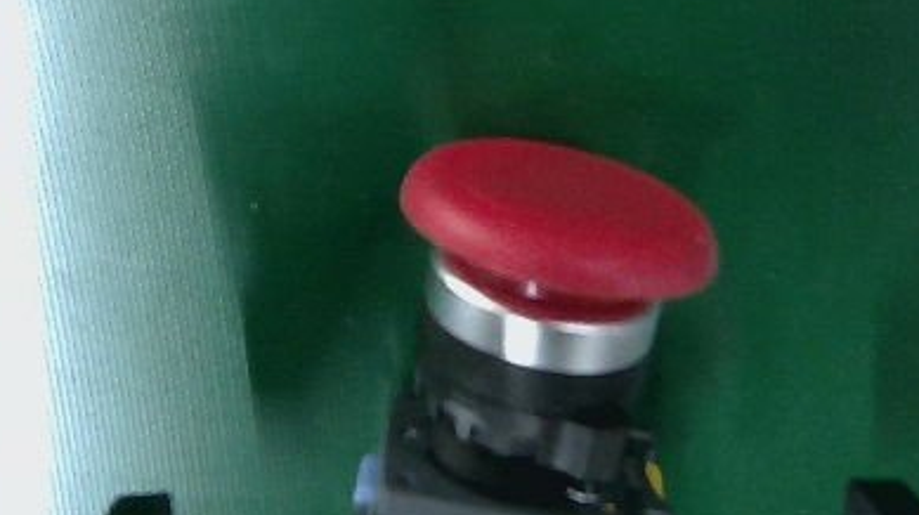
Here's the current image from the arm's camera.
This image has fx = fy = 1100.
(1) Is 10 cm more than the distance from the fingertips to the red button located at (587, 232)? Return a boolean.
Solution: true
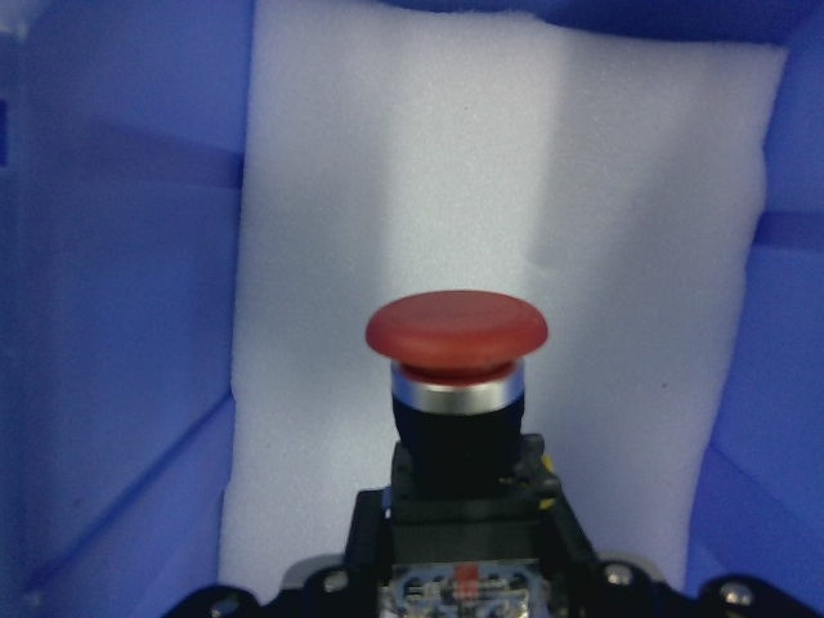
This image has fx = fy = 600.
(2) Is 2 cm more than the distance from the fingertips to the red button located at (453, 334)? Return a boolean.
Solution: false
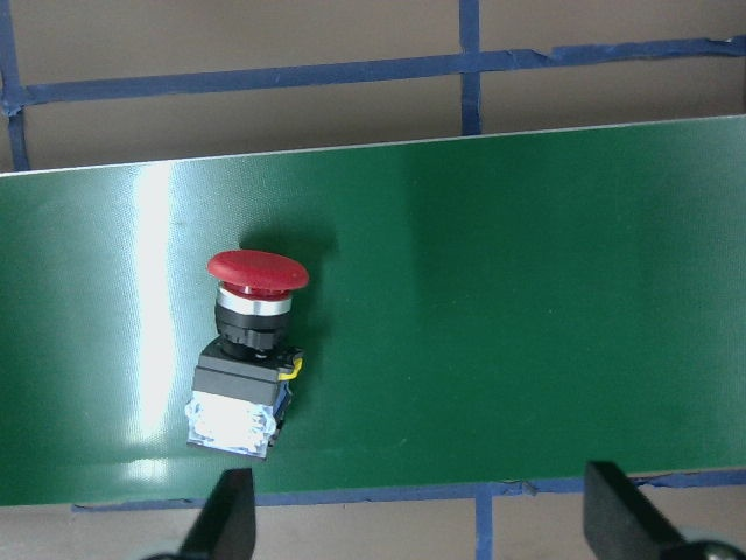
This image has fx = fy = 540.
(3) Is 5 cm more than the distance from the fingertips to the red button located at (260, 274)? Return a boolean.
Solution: false
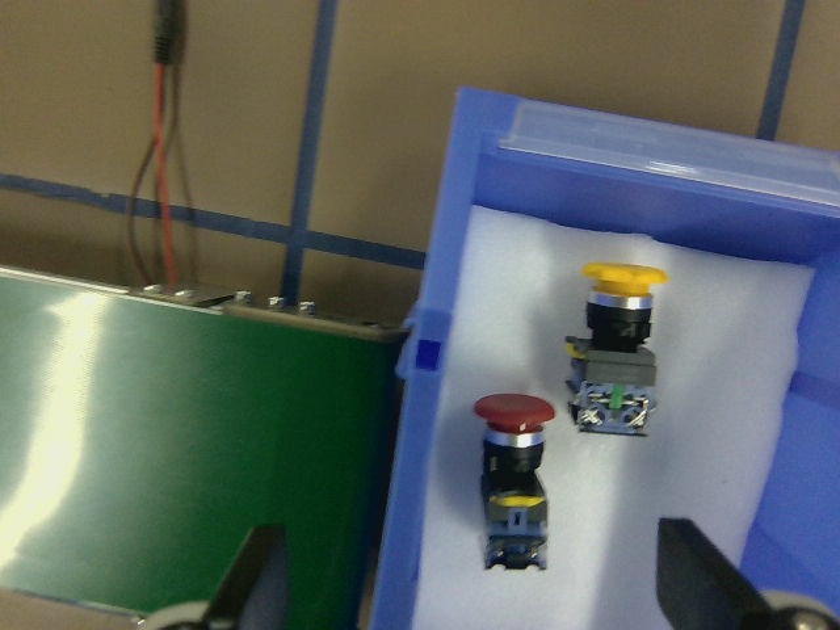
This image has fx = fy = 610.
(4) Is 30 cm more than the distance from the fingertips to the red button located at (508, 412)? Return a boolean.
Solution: true
